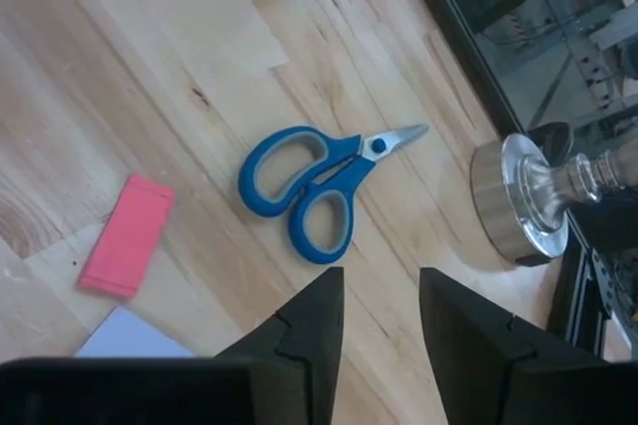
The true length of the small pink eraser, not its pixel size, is 4.8 cm.
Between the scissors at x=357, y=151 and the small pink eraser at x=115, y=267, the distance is 15.4 cm.
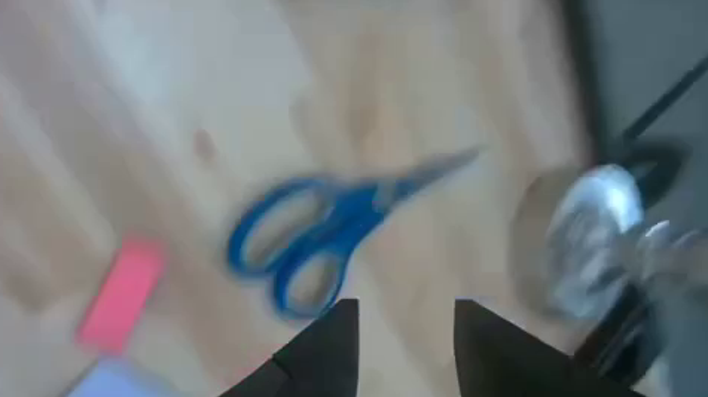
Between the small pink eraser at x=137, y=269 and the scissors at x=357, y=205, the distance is 12.1 cm.
